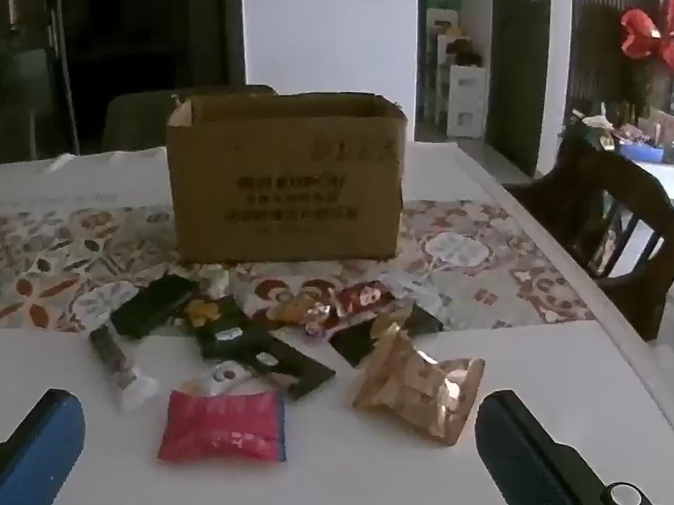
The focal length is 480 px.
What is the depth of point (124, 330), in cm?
39.4
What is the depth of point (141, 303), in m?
0.423
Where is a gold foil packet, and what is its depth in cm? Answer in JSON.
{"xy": [421, 387], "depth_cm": 29.3}
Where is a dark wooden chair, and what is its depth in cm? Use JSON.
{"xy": [618, 236], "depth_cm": 62.0}
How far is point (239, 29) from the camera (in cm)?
148.4
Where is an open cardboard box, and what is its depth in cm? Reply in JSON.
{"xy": [285, 182], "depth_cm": 45.4}
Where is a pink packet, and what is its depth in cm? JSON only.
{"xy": [224, 426], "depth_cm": 28.3}
